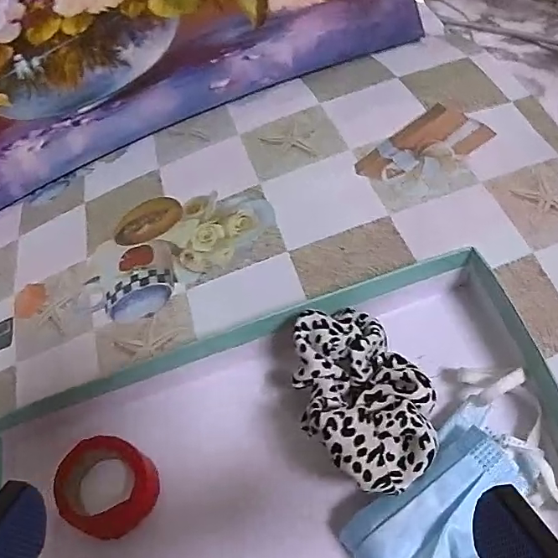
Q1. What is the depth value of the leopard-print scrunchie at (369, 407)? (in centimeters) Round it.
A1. 22 cm

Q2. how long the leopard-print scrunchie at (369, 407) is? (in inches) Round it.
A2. 3 in

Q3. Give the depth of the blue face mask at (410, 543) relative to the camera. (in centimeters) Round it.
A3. 19 cm

